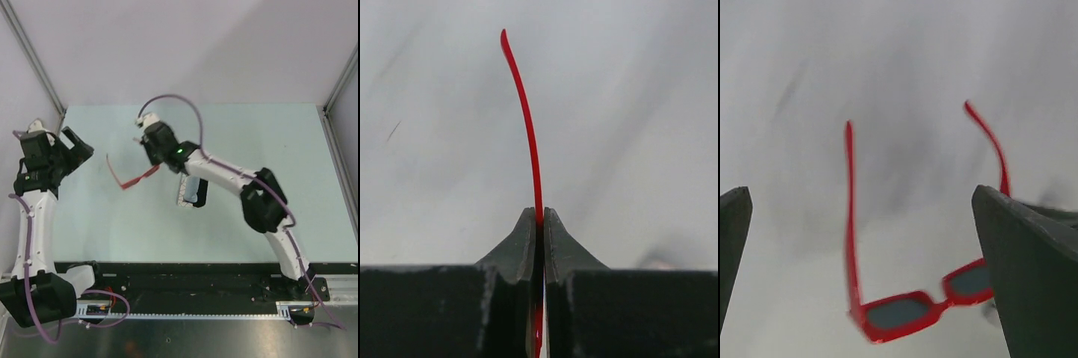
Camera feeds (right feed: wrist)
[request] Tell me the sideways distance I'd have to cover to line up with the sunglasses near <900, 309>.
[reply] About 1.1 in right.
